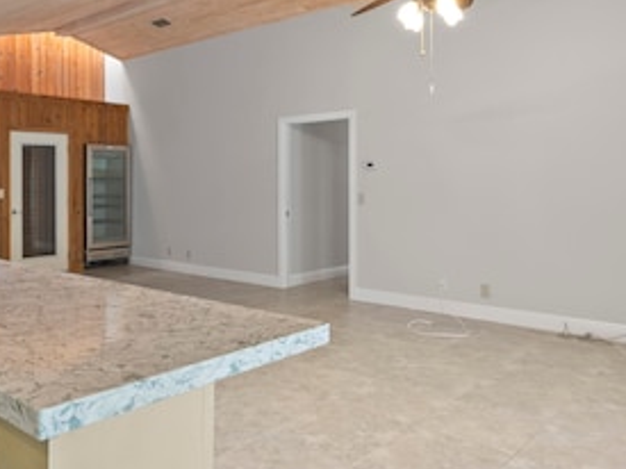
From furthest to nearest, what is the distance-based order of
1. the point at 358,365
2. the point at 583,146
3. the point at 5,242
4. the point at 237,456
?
the point at 5,242 → the point at 583,146 → the point at 358,365 → the point at 237,456

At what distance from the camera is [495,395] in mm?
3879

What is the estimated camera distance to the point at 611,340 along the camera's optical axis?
5.25 m

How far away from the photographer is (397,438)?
3.18 m

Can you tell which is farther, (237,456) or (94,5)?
(94,5)

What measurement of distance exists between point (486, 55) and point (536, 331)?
2.41 m

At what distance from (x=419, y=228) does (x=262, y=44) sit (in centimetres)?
288

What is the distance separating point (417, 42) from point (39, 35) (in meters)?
5.01

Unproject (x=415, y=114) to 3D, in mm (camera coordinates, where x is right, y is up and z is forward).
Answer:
(933, 1182, 6084)

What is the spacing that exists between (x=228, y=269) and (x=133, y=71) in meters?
3.30

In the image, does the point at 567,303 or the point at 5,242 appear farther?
the point at 5,242

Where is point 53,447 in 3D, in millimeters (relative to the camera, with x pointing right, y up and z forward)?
(-276, -223, 616)

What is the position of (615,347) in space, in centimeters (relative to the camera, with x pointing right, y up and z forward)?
(219, -82, 511)

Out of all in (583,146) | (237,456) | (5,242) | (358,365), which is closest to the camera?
(237,456)

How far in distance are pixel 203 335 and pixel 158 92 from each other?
25.6 ft

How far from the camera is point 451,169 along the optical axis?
19.5 feet

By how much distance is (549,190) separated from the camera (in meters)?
5.46

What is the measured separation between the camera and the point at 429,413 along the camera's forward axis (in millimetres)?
3525

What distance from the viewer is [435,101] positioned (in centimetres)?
596

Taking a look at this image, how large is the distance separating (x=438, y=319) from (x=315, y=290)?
175cm

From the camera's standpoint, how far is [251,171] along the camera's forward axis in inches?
289

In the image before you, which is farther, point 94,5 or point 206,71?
point 206,71

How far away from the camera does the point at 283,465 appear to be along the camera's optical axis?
280cm
